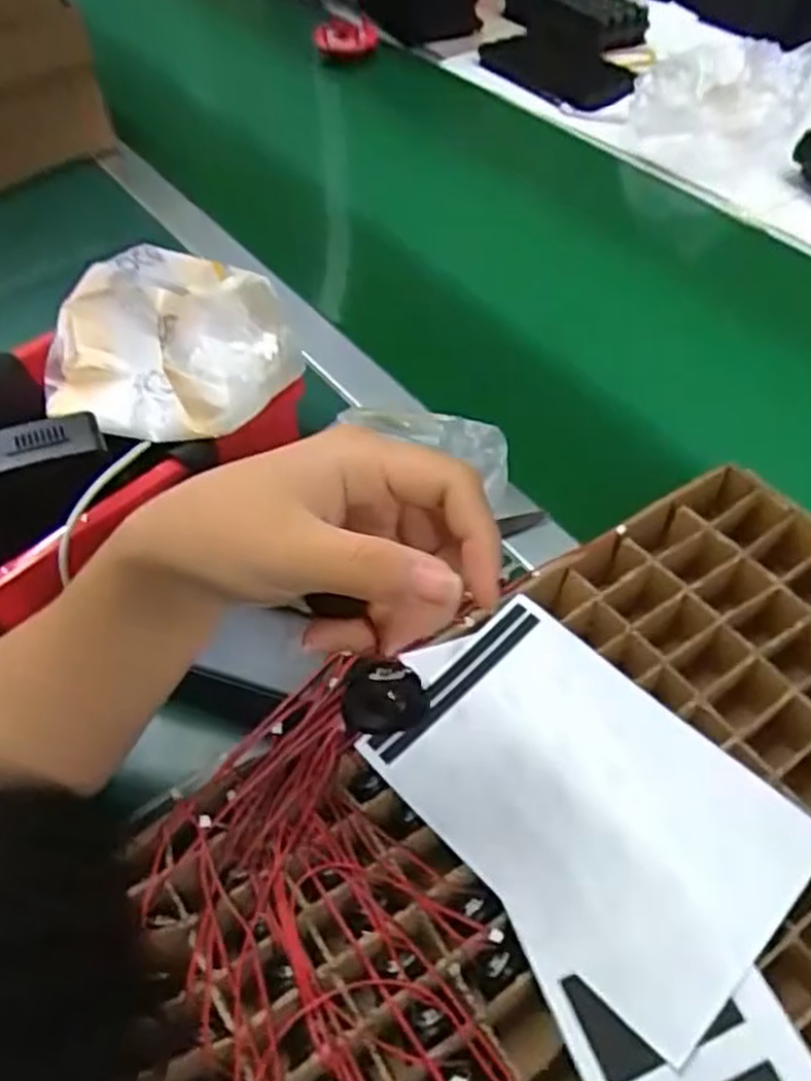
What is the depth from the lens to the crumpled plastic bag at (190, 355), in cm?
48.6
